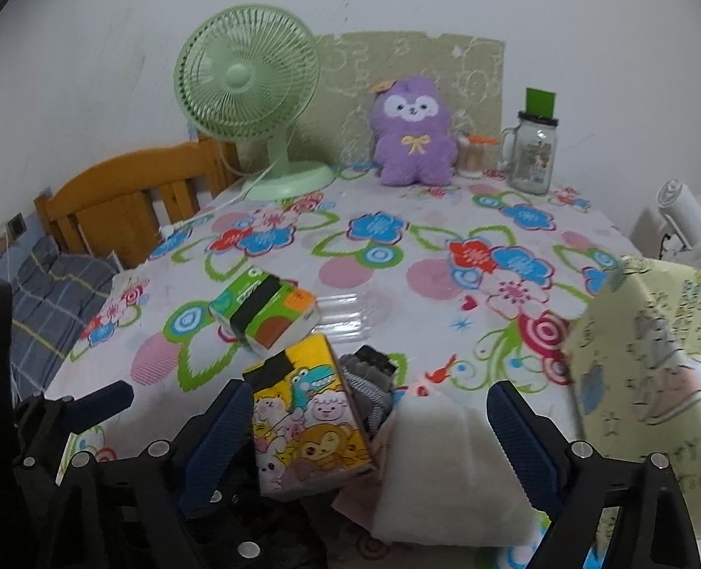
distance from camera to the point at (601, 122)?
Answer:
44.0 cm
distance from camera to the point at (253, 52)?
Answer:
31.3 cm
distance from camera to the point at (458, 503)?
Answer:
10.5 cm
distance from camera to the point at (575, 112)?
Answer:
44.8 cm
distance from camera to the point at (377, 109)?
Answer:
47.6 cm
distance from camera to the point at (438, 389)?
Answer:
18.8 cm
